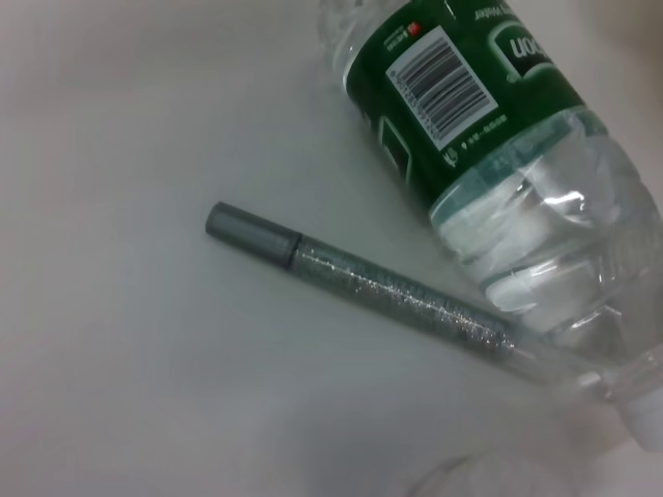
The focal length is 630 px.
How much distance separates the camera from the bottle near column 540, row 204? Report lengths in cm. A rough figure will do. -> 18 cm
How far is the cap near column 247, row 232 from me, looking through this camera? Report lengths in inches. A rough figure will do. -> 8 in
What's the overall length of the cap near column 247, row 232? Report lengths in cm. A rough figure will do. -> 3 cm
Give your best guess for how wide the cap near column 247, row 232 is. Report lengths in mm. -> 12 mm
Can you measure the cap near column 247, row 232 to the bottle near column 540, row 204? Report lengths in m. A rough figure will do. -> 0.10 m
